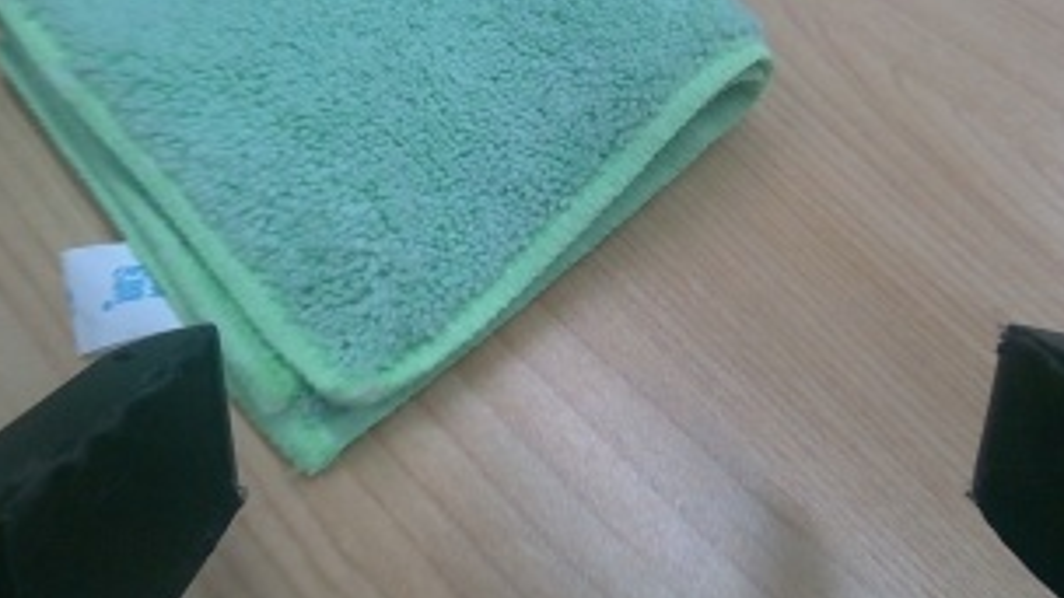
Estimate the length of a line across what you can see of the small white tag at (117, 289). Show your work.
Actual span ≈ 1.6 cm
Opposite edges: (71, 304), (151, 279)
Span in pixels = √((151 − 71)² + (304 − 279)²) = 84 px
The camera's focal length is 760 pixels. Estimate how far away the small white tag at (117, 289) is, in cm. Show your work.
Distance = focal length × actual span ÷ span in pixels = 760 × 1.6 ÷ 84 = 14.5 cm
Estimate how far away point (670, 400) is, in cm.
13.8
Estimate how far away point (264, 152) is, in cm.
13.8
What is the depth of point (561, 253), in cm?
14.3
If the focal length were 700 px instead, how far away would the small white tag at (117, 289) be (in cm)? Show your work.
Distance = focal length × actual span ÷ span in pixels = 700 × 1.6 ÷ 84 = 13.3 cm
